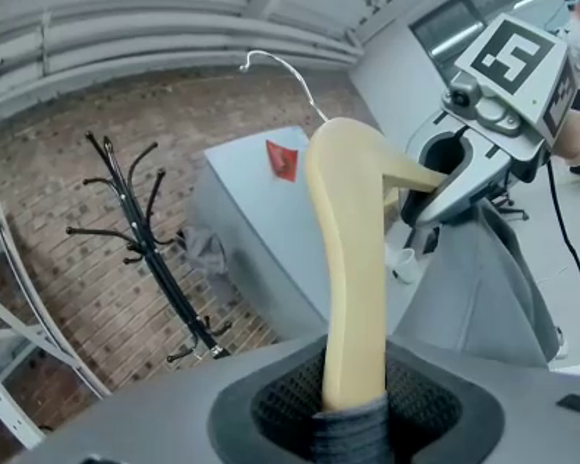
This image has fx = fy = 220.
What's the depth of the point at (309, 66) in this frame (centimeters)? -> 234.9
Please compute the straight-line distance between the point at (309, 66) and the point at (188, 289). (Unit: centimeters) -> 270.6
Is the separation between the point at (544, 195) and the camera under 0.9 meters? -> Nope.
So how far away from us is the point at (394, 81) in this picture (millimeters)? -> 2507
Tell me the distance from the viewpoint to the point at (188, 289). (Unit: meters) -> 1.146
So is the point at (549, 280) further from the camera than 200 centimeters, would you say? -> Nope.
